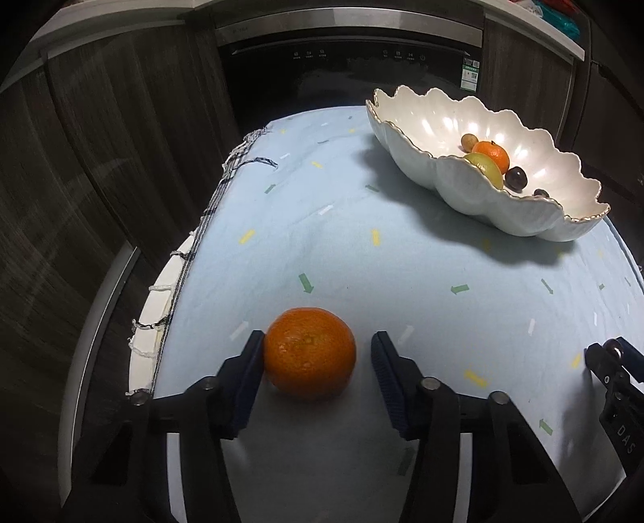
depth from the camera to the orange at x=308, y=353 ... 96 mm.
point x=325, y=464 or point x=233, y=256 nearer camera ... Point x=325, y=464.
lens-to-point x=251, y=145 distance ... 280 mm.
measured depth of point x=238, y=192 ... 213 mm.
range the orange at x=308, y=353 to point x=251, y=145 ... 283 mm.
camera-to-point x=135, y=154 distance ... 260 mm.
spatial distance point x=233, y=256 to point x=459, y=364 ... 161 mm.
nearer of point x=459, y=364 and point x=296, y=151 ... Point x=459, y=364.
